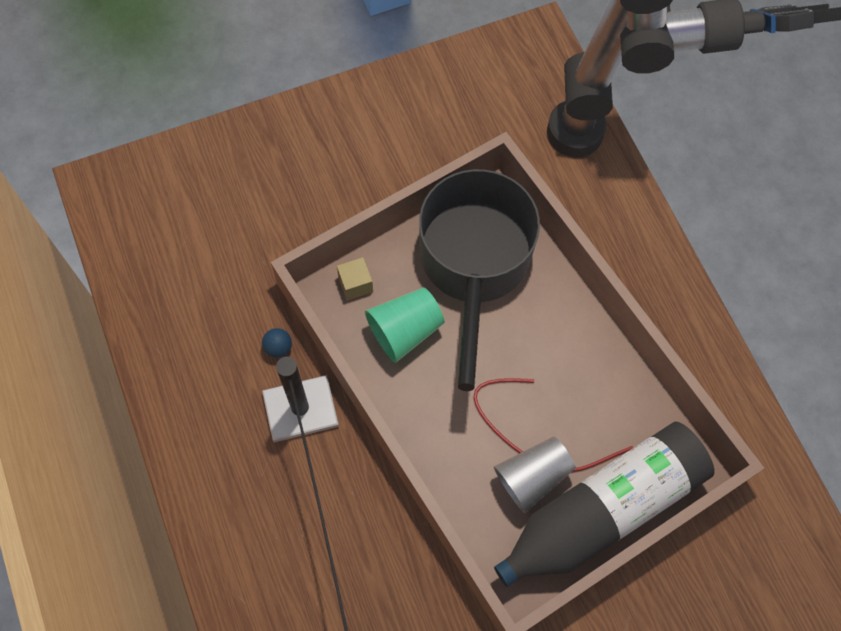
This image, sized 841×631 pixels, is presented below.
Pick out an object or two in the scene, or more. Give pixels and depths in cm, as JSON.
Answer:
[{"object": "bottle", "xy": [609, 504], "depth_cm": 130.7}, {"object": "cup", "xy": [535, 472], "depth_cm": 133.7}]

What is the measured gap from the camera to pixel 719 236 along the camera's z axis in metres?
2.54

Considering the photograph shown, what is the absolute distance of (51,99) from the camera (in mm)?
2661

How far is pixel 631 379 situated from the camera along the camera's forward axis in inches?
57.55

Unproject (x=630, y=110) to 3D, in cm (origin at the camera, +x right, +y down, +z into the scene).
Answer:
(54.5, -53.3, 267.3)

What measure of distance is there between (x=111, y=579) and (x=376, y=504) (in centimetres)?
35.2

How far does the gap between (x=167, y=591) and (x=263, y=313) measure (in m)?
0.49

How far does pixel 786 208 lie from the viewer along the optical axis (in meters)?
2.57

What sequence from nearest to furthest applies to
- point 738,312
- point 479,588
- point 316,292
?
point 479,588, point 316,292, point 738,312

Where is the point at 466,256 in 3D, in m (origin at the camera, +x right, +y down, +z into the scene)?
(0.068, -0.087, 1.524)

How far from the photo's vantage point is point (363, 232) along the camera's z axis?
59.05 inches

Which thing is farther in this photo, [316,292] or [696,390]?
[316,292]

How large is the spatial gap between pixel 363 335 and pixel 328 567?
329 mm

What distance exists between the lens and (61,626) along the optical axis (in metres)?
1.00

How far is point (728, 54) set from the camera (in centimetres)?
274.2

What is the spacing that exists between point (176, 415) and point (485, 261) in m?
0.50

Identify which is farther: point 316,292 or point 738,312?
point 738,312

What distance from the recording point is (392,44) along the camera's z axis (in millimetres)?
2739
